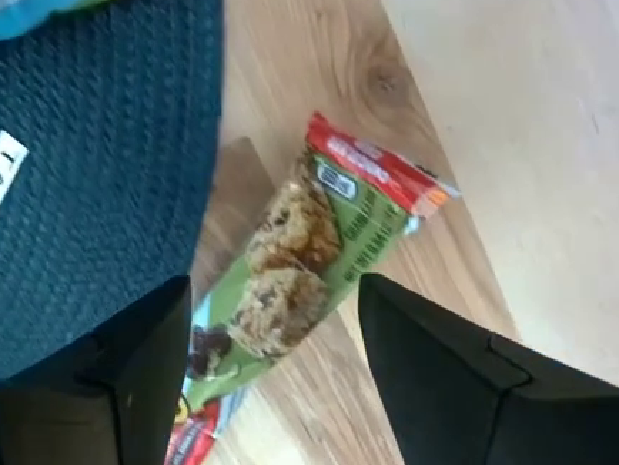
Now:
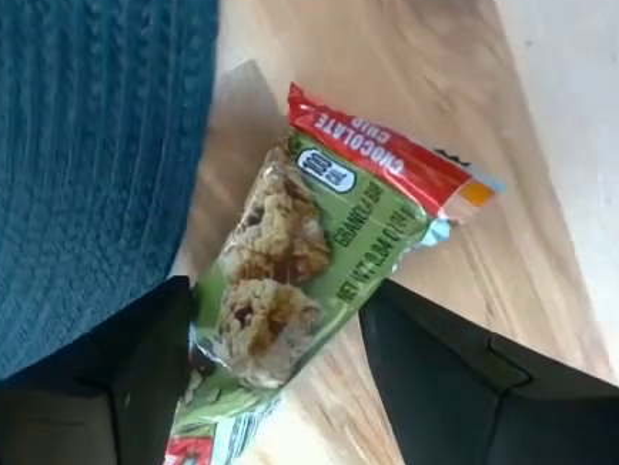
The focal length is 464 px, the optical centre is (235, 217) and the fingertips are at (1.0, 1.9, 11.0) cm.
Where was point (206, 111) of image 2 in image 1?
[210, 175]
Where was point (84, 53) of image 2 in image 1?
[120, 127]
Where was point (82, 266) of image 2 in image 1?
[106, 294]
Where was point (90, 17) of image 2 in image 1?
[126, 102]
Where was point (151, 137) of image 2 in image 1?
[168, 192]
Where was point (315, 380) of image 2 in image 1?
[296, 395]
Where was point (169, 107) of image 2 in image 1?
[182, 170]
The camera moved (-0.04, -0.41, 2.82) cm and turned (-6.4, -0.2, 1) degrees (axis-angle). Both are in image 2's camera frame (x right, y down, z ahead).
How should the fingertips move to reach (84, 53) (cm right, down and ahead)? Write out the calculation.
Same point in image 1: (120, 127)
Lens distortion: small
Corrected for the turn = (120, 127) rotated by (6.4, 0.2, -1) degrees = (116, 74)
Disparity in x = 116 - 84 = 32 px
Pixels from centre = 116 - 235 = -119 px
Depth = (focal length * move right - pixels from centre * move ahead) / disparity = (464 * (-0.04) - (-119) * 2.82) / 32 = (-18.56 - (-335.58)) / 32 = 317.02 / 32 = 9.9 cm
Right of the camera = (x - centre x) * depth / focal length = (84 - 235) * 9.9 / 464 = -3.2 cm
Down from the camera = (y - centre y) * depth / focal length = (53 - 217) * 9.9 / 464 = -3.5 cm
From the fingertips = (right, down, depth) - fingertips = (-3.2, -3.5, 9.9) - (1.0, 1.9, 11.0) = (-4.2, -5.4, -1.1) cm
Between the fingers? no
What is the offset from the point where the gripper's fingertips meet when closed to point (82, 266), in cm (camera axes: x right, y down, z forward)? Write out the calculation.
Same point in image 1: (106, 294)
Lens distortion: small
Corrected for the turn = (106, 294) rotated by (6.4, 0.2, -1) degrees = (110, 244)
Disparity in x = 110 - 82 = 28 px
Pixels from centre = 110 - 235 = -125 px
Depth = (focal length * move right - pixels from centre * move ahead) / disparity = (464 * (-0.04) - (-125) * 2.82) / 28 = (-18.56 - (-352.5)) / 28 = 333.94 / 28 = 11.9 cm
Right of the camera = (x - centre x) * depth / focal length = (82 - 235) * 11.9 / 464 = -3.9 cm
Down from the camera = (y - centre y) * depth / focal length = (266 - 217) * 11.9 / 464 = 1.3 cm
From the fingertips = (right, down, depth) - fingertips = (-3.9, 1.3, 11.9) - (1.0, 1.9, 11.0) = (-4.9, -0.6, 0.9) cm
Between the fingers? maybe
